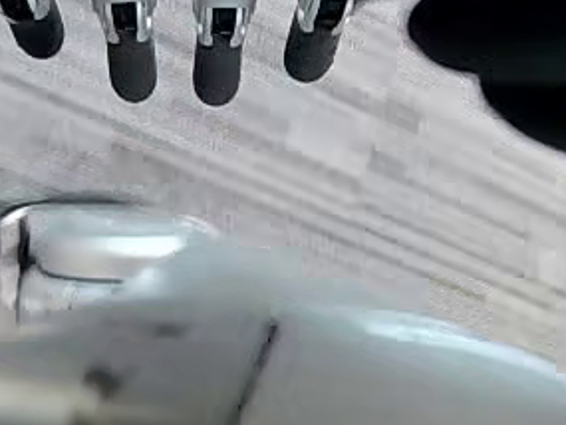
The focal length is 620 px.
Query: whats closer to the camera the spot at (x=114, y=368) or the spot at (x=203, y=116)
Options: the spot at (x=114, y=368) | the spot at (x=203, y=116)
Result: the spot at (x=114, y=368)
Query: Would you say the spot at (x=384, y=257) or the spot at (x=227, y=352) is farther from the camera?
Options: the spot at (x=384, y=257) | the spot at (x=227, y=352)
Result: the spot at (x=384, y=257)
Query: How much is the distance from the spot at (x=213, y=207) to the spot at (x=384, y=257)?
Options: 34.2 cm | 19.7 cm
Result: 19.7 cm
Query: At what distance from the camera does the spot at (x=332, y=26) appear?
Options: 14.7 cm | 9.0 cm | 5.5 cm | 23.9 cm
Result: 14.7 cm
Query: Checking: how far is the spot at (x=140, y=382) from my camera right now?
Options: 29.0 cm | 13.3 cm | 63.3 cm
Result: 13.3 cm
